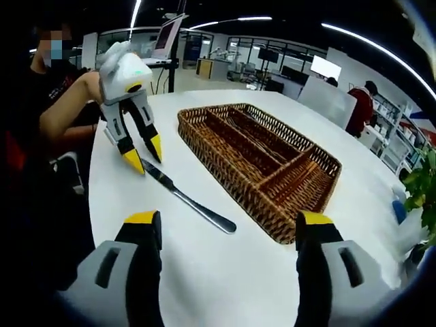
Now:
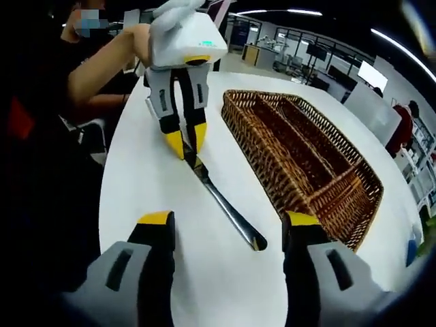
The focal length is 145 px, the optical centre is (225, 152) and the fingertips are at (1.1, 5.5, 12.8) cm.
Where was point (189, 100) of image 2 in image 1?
[139, 121]
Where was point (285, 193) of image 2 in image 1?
[238, 185]
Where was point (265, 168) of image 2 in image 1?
[219, 169]
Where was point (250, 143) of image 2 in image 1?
[204, 152]
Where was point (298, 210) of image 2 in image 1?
[252, 196]
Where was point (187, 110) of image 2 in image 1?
[141, 130]
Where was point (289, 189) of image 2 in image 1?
[240, 180]
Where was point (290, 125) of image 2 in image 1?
[237, 131]
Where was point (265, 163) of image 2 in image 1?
[218, 164]
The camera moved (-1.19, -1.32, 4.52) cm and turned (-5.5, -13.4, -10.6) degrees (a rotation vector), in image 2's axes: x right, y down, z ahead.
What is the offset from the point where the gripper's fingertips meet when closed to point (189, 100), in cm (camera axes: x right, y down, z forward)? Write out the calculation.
Match in image 1: (139, 121)
Lens distortion: too large to triangulate
Estimated depth ≈ 18.7 cm
Right of the camera ≈ -5.1 cm
Down from the camera ≈ -7.2 cm
From the fingertips = (right, down, depth) - fingertips = (-5.1, -7.2, 18.7) - (1.1, 5.5, 12.8) = (-6.2, -12.7, 5.9) cm
Between the fingers? no
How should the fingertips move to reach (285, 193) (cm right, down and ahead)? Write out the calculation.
Match in image 1: (238, 185)
Lens distortion: too large to triangulate
Estimated depth ≈ 15.3 cm
Right of the camera ≈ 6.9 cm
Down from the camera ≈ 4.9 cm
From the fingertips = (right, down, depth) - fingertips = (6.9, 4.9, 15.3) - (1.1, 5.5, 12.8) = (5.8, -0.6, 2.5) cm
Between the fingers? no
